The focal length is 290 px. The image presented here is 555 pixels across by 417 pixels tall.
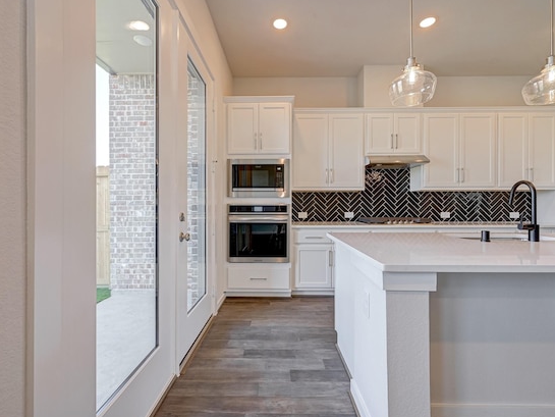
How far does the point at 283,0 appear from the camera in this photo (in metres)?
2.59

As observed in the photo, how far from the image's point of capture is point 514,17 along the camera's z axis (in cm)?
285

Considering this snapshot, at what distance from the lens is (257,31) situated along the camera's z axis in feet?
9.96

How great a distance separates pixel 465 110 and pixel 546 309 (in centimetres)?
315

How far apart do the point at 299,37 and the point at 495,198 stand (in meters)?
3.36

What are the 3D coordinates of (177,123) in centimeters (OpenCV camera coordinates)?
(-63, -54, 183)

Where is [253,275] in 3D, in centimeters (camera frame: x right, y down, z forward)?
(-30, 81, 349)

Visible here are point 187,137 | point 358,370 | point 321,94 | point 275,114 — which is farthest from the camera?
point 321,94

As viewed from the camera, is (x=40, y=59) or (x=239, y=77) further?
(x=239, y=77)

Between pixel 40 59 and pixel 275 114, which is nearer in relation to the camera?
pixel 40 59

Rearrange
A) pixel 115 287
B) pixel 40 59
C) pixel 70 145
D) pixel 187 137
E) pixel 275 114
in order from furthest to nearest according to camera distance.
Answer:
pixel 275 114, pixel 187 137, pixel 115 287, pixel 70 145, pixel 40 59

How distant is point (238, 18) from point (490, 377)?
3340 millimetres

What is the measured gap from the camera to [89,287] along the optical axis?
998mm

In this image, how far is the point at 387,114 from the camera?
12.2 feet

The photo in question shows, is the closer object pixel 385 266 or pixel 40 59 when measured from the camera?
pixel 40 59

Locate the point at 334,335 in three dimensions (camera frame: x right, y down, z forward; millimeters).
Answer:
(484, 1081, 2463)

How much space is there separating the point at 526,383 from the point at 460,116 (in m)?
3.30

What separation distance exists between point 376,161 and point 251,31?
206cm

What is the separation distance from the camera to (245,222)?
3.46 meters

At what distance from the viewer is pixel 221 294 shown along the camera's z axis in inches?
130

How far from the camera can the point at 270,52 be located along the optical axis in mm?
3466

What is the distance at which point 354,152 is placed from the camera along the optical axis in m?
3.75

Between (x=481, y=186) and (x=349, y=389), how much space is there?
3297 millimetres
